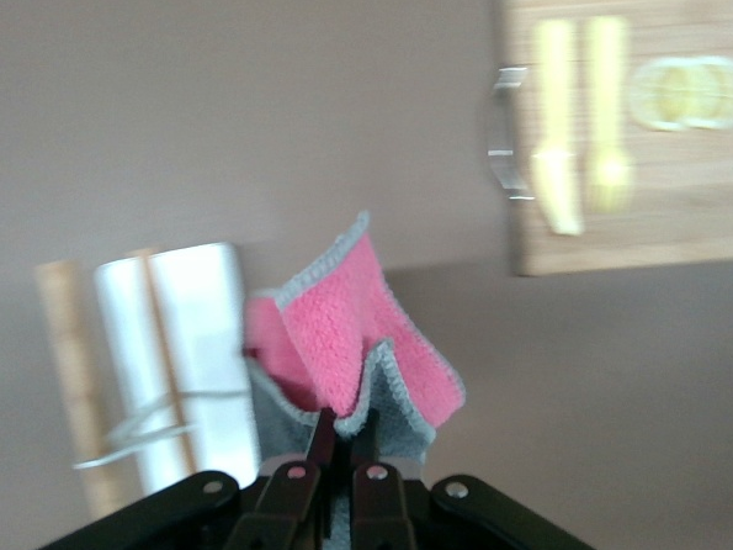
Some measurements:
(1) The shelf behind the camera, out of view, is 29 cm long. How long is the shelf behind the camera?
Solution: 29 cm
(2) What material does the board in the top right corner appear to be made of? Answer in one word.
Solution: wood
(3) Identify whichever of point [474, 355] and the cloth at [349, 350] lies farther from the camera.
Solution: point [474, 355]
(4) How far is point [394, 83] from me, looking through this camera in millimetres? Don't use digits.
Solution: three hundred ninety-nine millimetres
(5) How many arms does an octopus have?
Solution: An octopus has eight arms.
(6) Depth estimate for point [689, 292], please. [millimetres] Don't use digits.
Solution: four hundred fifteen millimetres
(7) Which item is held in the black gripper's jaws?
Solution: a pink and grey cloth
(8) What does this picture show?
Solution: A black gripper holds a fuzzy pink and grey cloth above a grey surface, with a blurry board bearing yellow utensil shapes at the top right and a white item with brown sticks at the left.
